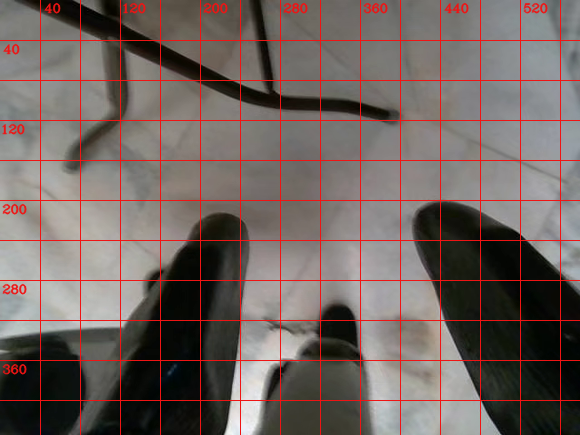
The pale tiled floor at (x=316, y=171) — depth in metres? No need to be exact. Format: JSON {"value_m": 0.65}
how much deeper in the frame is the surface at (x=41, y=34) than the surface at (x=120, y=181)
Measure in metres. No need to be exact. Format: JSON {"value_m": 0.15}
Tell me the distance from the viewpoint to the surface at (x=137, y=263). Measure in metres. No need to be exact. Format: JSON {"value_m": 0.67}
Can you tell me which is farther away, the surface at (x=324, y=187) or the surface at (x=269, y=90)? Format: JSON {"value": "surface at (x=324, y=187)"}
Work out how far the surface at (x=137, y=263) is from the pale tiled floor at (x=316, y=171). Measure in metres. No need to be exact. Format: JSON {"value_m": 0.37}
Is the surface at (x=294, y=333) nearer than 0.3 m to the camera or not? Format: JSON {"value": false}
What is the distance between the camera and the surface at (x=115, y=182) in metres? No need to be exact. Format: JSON {"value_m": 0.70}
